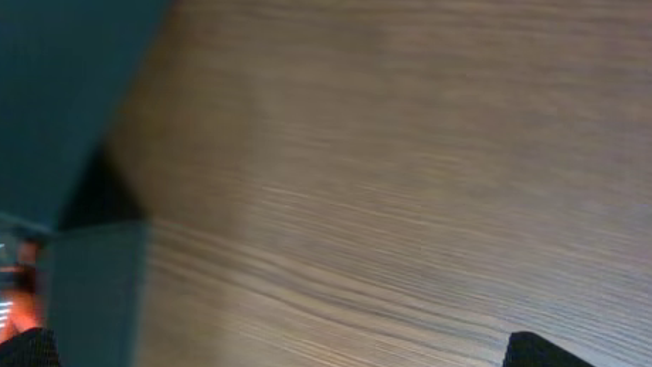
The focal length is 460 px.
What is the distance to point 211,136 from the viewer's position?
288 mm

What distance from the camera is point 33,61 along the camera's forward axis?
10.88 inches

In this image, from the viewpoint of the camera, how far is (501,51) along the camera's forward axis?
241 mm

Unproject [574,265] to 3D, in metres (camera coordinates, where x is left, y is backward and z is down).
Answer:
(-0.121, -0.236, 0.040)

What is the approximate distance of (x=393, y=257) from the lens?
260 mm

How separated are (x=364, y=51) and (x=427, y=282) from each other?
0.432 ft

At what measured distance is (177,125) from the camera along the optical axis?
0.967 ft

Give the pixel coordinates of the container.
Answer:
(17,88)

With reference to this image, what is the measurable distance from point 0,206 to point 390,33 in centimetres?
23.4

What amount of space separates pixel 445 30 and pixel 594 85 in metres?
0.07

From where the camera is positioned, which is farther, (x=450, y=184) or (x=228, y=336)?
(x=228, y=336)

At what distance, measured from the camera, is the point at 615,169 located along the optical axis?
0.23 meters

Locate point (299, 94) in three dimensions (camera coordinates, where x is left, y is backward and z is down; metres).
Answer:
(0.016, -0.271, -0.053)

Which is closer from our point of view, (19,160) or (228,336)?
(19,160)

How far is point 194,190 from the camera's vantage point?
29.4 centimetres

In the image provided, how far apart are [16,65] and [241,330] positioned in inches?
8.86

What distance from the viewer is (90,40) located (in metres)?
0.27
